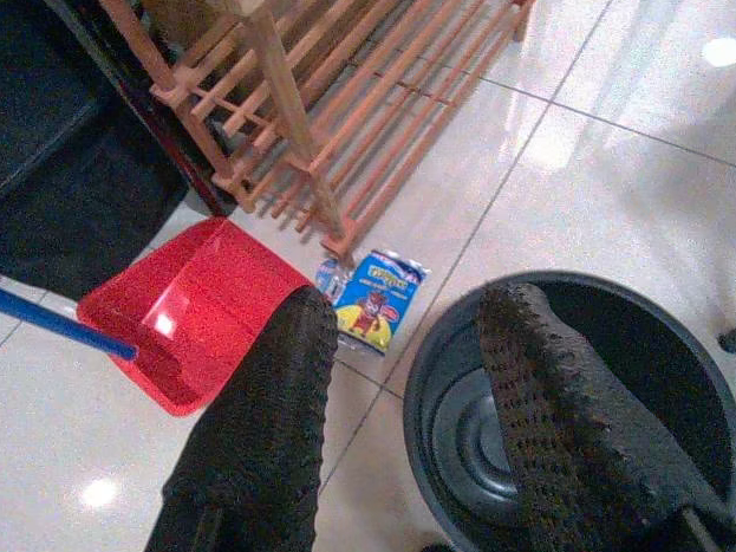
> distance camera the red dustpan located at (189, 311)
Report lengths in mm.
759 mm.
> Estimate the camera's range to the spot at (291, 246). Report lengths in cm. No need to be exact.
79 cm.
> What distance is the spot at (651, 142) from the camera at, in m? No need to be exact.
0.78 m.
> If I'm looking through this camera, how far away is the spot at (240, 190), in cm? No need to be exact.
76 cm.
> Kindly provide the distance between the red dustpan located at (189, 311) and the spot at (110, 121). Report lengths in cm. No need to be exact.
29 cm.
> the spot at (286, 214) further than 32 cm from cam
Yes.
